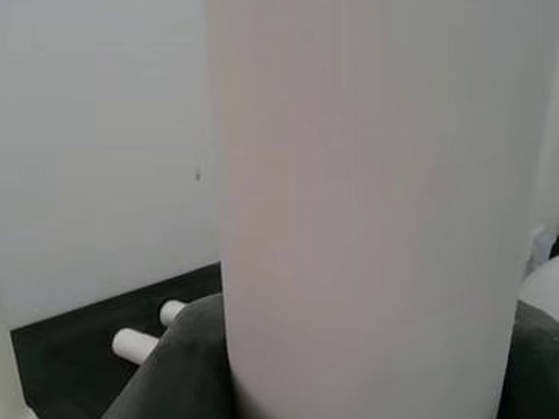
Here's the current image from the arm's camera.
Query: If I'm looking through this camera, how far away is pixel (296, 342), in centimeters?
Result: 6.1 cm
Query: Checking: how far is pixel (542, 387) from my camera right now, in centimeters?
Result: 6.3 cm
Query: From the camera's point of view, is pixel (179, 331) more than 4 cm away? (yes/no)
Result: yes
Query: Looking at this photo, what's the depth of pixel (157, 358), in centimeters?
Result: 6.9 cm
